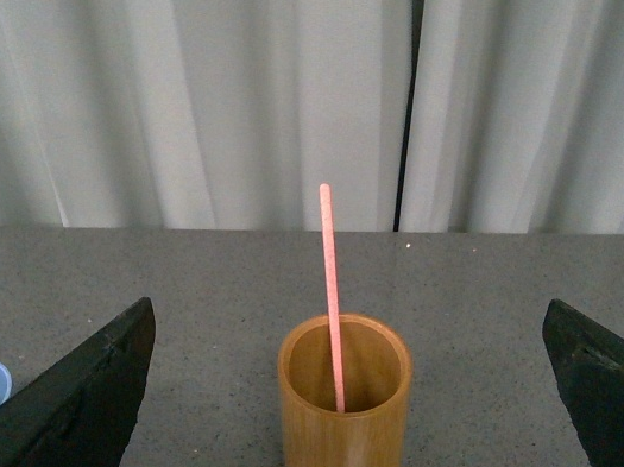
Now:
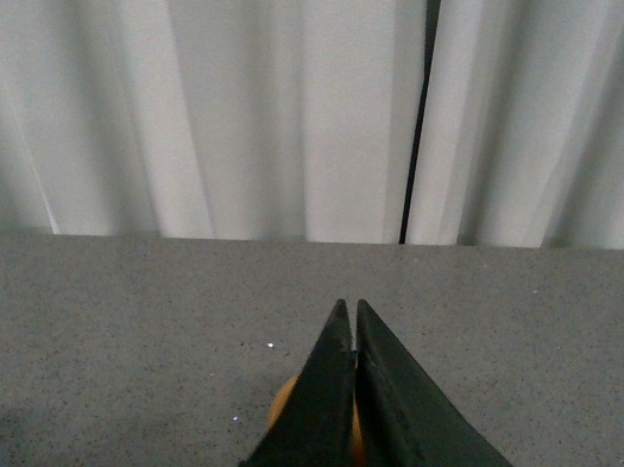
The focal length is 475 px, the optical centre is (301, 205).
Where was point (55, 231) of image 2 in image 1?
[65, 224]
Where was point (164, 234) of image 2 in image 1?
[168, 225]
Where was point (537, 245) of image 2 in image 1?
[524, 231]
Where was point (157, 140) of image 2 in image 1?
[162, 134]
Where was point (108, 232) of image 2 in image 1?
[116, 224]
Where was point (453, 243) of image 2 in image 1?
[444, 230]
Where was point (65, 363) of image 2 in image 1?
[77, 338]
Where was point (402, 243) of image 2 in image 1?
[396, 230]
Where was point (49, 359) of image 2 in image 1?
[61, 335]
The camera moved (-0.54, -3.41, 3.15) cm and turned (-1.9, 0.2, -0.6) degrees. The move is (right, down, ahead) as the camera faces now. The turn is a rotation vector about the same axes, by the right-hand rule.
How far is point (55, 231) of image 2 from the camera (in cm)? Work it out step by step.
Same point in image 1: (65, 224)
Lens distortion: small
With the camera's turn undone = (65, 224) rotated by (1.9, -0.2, 0.6) degrees = (63, 206)
Shift in y = 206 - 231 = -25 px
Pixels from centre = 206 - 205 = 1 px
Depth = (focal length * move down - pixels from centre * move ahead) / shift = (475 * (-3.41) - 1 * 3.15) / (-25) = (-1619.75 - 3.15) / (-25) = -1622.9 / (-25) = 64.9 cm
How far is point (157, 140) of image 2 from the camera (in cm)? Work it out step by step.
Same point in image 1: (162, 134)
Lens distortion: small
With the camera's turn undone = (162, 134) rotated by (1.9, -0.2, 0.6) degrees = (160, 116)
Shift in y = 116 - 140 = -24 px
Pixels from centre = 116 - 205 = -89 px
Depth = (focal length * move down - pixels from centre * move ahead) / shift = (475 * (-3.41) - (-89) * 3.15) / (-24) = (-1619.75 - (-280.35)) / (-24) = -1339.4 / (-24) = 55.8 cm
